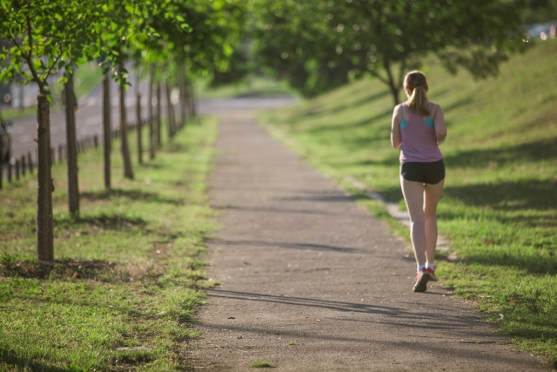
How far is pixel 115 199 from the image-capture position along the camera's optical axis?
79.4 ft

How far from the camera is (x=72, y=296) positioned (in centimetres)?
1253

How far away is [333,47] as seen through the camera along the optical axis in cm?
3497

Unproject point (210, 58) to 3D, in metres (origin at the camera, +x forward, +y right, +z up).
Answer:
(28.09, -1.35, 2.52)

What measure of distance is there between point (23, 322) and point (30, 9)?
391 centimetres

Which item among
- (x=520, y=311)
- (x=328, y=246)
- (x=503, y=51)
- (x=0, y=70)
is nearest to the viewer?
(x=520, y=311)

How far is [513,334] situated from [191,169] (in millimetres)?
26502

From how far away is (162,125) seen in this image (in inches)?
3142

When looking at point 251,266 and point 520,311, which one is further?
point 251,266

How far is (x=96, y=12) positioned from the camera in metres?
14.0

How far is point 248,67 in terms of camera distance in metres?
79.0

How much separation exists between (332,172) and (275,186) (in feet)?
13.6

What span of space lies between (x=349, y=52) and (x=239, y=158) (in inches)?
348

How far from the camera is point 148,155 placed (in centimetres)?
4334

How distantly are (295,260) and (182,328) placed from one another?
18.0 ft

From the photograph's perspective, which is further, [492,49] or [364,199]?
[492,49]

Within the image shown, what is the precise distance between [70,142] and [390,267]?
658cm

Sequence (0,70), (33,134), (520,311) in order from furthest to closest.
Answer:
1. (33,134)
2. (0,70)
3. (520,311)

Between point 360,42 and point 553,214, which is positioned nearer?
point 553,214

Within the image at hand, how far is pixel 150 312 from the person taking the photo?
11.7 m

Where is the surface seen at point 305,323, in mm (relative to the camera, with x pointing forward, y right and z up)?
(11078, 208, -1075)

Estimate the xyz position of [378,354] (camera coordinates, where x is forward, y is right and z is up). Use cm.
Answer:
(951, 67, -113)

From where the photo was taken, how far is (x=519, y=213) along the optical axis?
2023 centimetres
